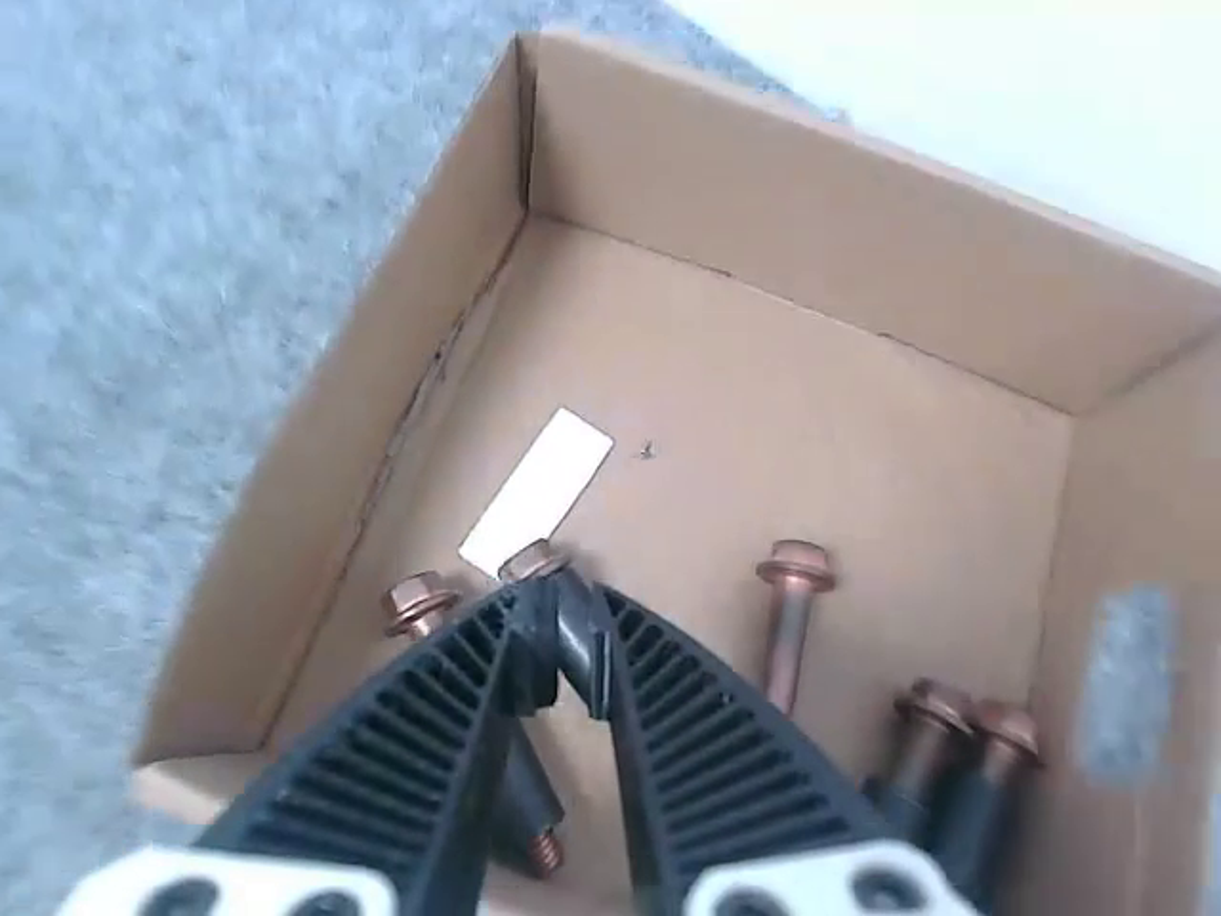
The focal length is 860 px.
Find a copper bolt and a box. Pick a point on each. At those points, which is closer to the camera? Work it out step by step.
Copper bolt: at (537, 558), depth ≈ 22.1 cm
Box: at (888, 361), depth ≈ 26.1 cm
Depths: 22.1 < 26.1
Answer: copper bolt
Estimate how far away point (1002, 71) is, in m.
0.256
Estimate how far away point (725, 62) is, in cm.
29.8
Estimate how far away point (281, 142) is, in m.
0.255
